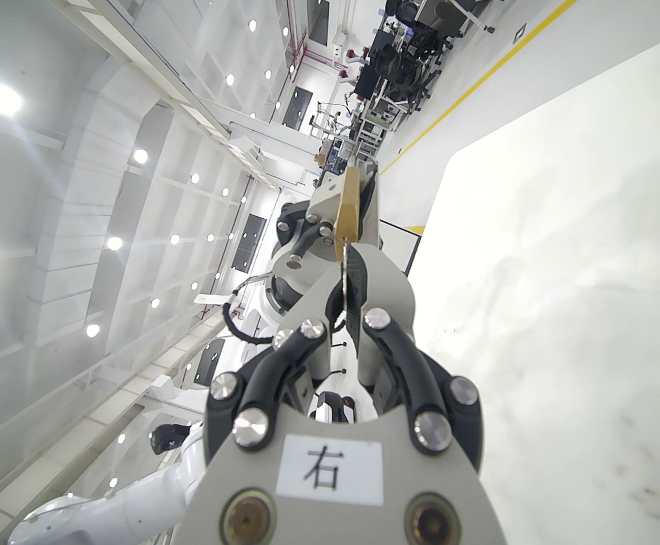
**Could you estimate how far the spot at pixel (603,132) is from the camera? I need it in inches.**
9.1

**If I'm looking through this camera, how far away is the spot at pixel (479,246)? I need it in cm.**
37.3

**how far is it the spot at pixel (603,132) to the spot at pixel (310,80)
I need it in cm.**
779.7

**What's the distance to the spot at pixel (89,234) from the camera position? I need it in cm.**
321.8

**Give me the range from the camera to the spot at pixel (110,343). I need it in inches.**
163.6

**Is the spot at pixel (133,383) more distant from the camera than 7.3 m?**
no

